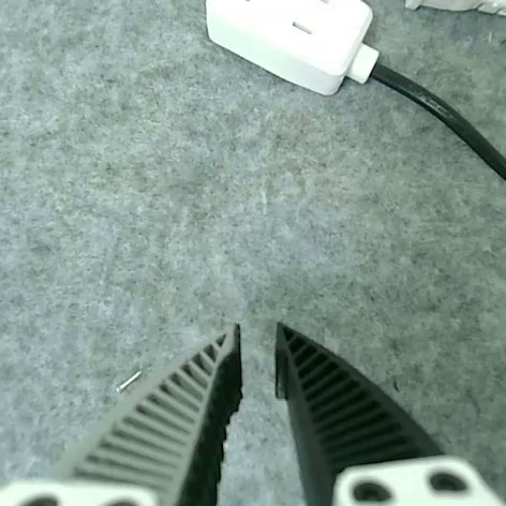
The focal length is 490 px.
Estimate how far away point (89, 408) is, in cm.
14.2
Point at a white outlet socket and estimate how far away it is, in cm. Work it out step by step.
Pixel: (289, 32)
Opposite edges: (223, 47), (360, 47)
Apparent span = 360 − 223 = 137 px
Real span ≈ 4.1 cm
Depth = focal length × real span ÷ apparent span = 490 × 4.1 ÷ 137 = 14.7 cm
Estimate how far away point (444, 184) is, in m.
0.147
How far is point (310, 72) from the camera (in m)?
0.141
